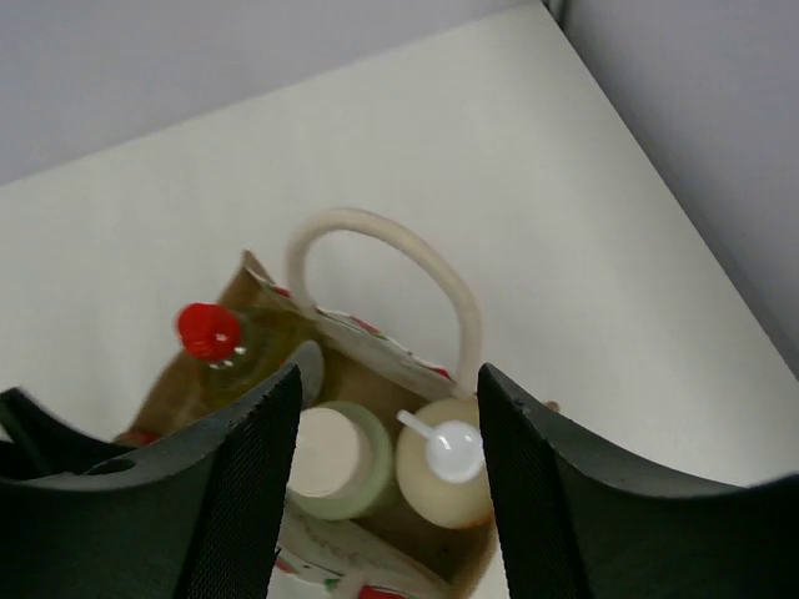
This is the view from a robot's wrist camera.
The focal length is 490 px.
Forward distance along the tool axis, fingertips to the cream bottle at pixel <442, 477> (cm)?
-> 0.9 cm
Forward distance along the tool axis, fingertips to the white cap at pixel <331, 462> (cm)?
-> 2.2 cm
Forward distance along the tool axis, fingertips to the red cap at pixel <209, 330>?
(a) 1.8 cm
(b) 6.8 cm
(c) 4.4 cm
(d) 2.8 cm
-> b
Relative to where the hand is now, is the white cap at pixel <331, 462> left or right?
(a) left
(b) right
-> a
The cream bottle at pixel <442, 477> sideways from the fingers: how far?
(a) 2.5 cm right
(b) 2.5 cm left
-> a
Does the end effector have to travel left to line up with the red cap at pixel <209, 330>?
(a) Yes
(b) No
-> a
